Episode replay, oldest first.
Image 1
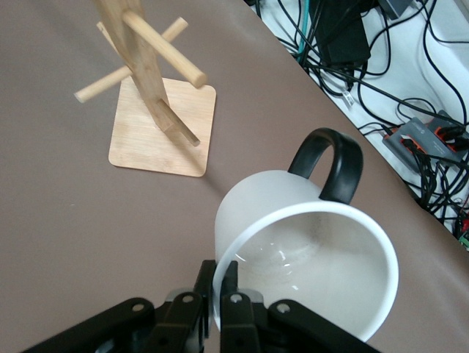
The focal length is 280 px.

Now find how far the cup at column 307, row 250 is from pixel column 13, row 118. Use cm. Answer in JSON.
{"result_cm": 50.6}
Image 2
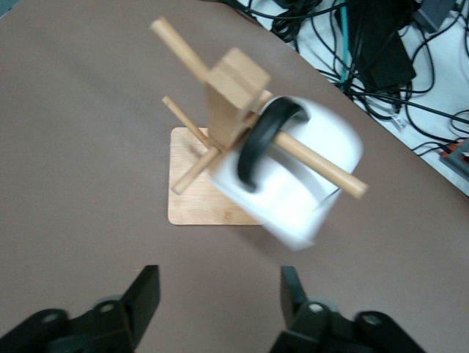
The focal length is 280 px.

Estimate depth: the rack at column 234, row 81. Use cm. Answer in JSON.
{"result_cm": 14.5}
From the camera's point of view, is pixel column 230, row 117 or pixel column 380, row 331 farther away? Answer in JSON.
{"result": "pixel column 230, row 117"}
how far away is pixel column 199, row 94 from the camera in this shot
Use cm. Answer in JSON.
{"result_cm": 49.7}
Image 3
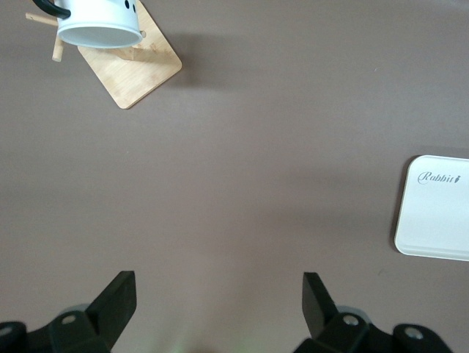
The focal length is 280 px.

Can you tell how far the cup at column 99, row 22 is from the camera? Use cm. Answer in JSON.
{"result_cm": 30.7}
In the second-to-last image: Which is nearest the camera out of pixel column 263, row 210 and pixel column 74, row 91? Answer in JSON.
{"result": "pixel column 263, row 210"}
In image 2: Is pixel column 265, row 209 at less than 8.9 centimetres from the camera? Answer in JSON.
{"result": false}
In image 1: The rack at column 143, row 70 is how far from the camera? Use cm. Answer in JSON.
{"result_cm": 26.8}
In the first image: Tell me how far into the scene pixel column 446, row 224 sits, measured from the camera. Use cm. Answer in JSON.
{"result_cm": 55.1}
